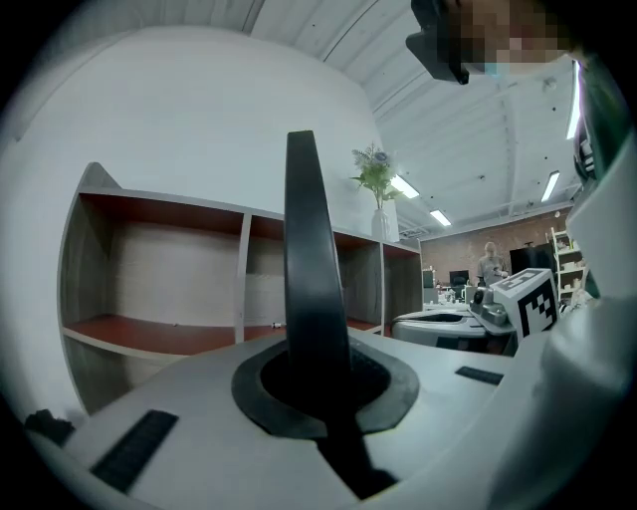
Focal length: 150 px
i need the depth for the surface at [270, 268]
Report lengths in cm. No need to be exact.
about 36 cm
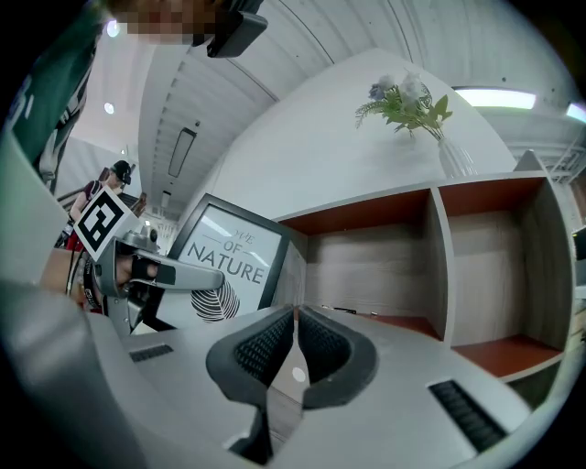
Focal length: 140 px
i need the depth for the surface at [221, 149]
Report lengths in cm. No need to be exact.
about 212 cm
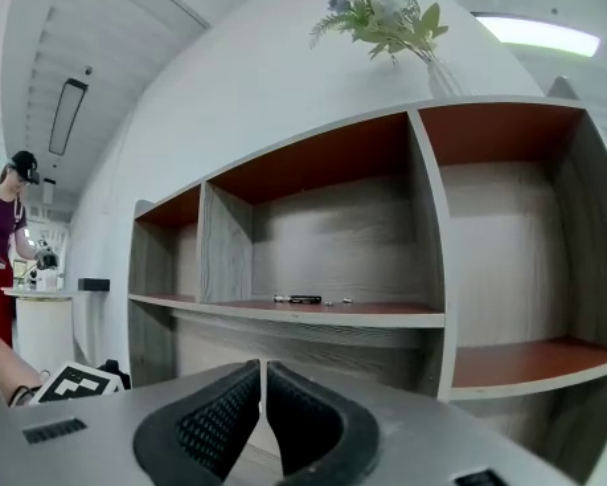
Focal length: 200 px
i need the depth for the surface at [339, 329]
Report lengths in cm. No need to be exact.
about 32 cm
